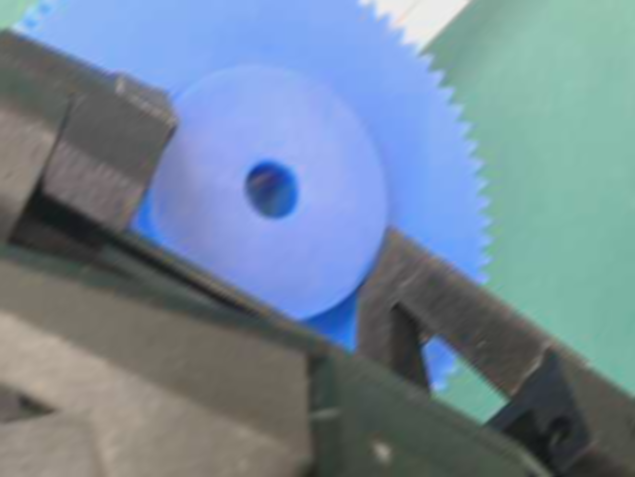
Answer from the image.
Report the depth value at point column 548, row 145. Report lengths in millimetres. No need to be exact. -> The distance from the camera to point column 548, row 145 comes out to 327 millimeters.
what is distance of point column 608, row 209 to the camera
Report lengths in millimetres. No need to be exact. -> In this image, the depth of point column 608, row 209 is roughly 339 millimeters.
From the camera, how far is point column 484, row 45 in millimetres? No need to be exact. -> Judging by eye, point column 484, row 45 is 315 millimeters from the camera.
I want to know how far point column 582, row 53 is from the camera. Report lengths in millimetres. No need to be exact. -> The photo places point column 582, row 53 at a depth of 324 millimeters.
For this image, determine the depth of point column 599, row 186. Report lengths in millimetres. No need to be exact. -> In camera coordinates, point column 599, row 186 has a depth of 336 millimeters.
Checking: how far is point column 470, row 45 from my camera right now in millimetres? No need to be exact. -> From the lens, point column 470, row 45 is about 315 millimeters away.
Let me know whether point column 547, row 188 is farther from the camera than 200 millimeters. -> yes
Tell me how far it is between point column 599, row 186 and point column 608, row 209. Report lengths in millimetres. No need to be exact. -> Point column 599, row 186 and point column 608, row 209 are 9 millimeters apart.
